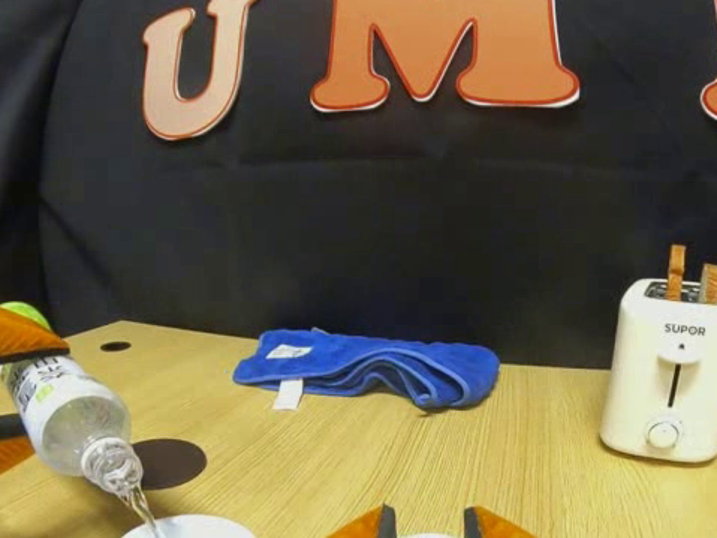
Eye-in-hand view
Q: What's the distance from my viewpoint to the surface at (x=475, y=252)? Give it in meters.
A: 0.597
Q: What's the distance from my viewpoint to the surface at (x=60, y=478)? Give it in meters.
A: 0.340
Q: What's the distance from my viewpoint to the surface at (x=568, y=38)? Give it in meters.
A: 0.469
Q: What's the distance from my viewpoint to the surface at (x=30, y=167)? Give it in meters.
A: 0.912
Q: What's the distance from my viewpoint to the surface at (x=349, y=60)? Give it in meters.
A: 0.625
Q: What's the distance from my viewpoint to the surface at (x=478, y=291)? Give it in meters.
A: 0.607
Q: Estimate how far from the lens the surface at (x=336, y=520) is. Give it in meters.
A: 0.305
